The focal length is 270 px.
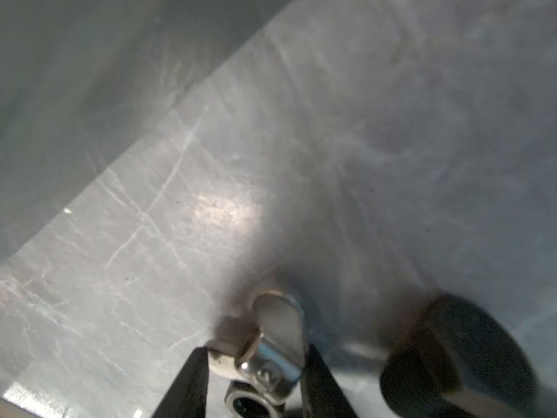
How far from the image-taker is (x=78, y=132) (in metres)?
0.078

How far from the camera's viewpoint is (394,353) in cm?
8.7

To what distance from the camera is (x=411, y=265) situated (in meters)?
0.073

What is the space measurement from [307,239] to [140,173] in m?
0.054

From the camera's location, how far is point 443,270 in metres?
0.072

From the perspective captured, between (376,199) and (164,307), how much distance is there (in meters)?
0.088

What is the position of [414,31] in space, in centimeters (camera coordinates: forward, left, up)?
(5.3, -2.5, 3.1)

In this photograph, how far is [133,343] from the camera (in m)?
0.122

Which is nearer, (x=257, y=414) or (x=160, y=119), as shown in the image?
(x=160, y=119)

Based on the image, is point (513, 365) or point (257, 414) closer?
point (513, 365)

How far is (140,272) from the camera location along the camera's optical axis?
0.099 meters

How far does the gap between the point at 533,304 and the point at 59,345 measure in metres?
0.204

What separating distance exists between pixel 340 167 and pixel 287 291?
0.041 meters

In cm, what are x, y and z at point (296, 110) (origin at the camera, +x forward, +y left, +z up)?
(6.3, -0.4, 2.1)

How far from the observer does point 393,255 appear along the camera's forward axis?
2.88 inches

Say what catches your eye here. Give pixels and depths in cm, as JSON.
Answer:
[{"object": "silver wing nut", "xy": [273, 345], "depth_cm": 8.4}]

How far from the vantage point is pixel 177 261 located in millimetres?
92

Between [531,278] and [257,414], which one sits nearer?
[531,278]
